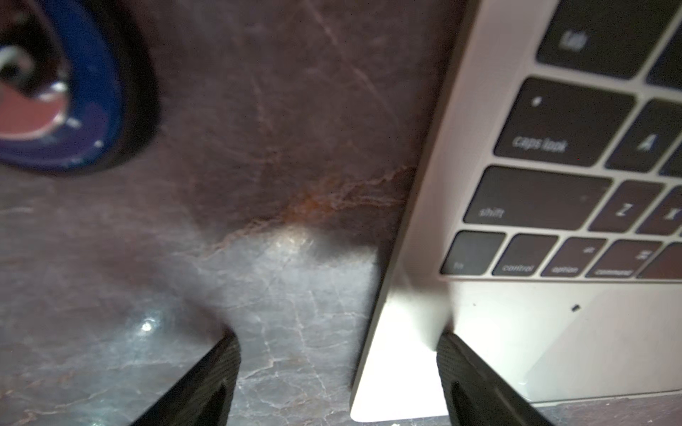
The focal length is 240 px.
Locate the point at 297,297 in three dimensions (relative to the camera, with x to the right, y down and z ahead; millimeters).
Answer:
(-15, 29, 87)

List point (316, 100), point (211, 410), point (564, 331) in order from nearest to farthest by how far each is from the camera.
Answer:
point (316, 100)
point (211, 410)
point (564, 331)

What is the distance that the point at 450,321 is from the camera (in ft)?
0.297

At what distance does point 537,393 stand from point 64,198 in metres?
0.216

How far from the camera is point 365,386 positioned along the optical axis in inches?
4.37

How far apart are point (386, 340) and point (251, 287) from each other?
0.055m

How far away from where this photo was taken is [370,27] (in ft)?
0.164

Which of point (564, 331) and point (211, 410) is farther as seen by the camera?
point (564, 331)

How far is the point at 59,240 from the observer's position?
65 mm

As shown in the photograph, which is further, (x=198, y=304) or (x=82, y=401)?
(x=82, y=401)

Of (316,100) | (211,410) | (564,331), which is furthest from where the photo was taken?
(564,331)

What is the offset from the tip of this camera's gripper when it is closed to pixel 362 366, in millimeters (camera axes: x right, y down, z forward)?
(10, 13, 9)

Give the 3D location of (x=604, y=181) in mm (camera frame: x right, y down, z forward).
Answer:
(73, -8, 65)

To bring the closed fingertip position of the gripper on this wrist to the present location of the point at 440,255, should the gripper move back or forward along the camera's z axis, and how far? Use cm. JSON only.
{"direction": "back", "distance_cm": 2.2}

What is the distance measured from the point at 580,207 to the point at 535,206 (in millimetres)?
15

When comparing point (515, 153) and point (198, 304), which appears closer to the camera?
point (515, 153)

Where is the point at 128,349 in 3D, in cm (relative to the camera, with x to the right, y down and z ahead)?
(-7.9, 4.9, 9.0)

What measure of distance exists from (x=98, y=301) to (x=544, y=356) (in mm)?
181

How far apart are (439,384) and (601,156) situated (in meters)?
0.108

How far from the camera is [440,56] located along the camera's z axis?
0.054m

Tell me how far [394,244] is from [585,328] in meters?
0.099

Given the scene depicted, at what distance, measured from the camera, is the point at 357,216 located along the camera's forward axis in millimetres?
72

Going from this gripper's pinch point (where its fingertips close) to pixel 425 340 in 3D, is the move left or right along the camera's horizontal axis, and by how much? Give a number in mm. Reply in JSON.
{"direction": "right", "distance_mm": 34}

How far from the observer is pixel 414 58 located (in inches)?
2.11

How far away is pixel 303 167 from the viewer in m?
0.063

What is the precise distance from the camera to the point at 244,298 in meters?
0.084

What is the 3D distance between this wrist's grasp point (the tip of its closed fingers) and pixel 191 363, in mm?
62
